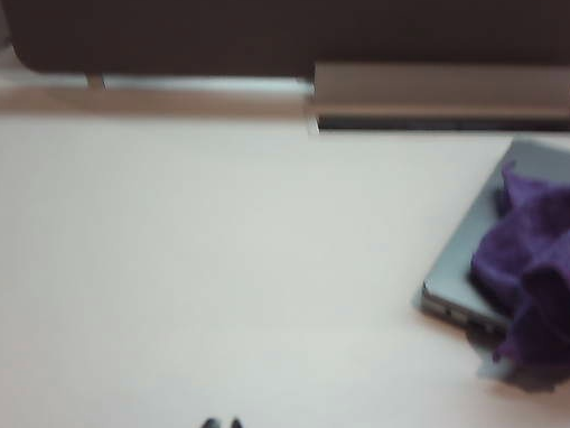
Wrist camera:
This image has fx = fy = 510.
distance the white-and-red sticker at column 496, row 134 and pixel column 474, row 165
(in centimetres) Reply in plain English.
This photo doesn't show any white-and-red sticker.
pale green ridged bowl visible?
nope
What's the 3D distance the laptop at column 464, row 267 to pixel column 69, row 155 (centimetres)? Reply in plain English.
The vector from the laptop at column 464, row 267 to pixel column 69, row 155 has a length of 44.7 cm.
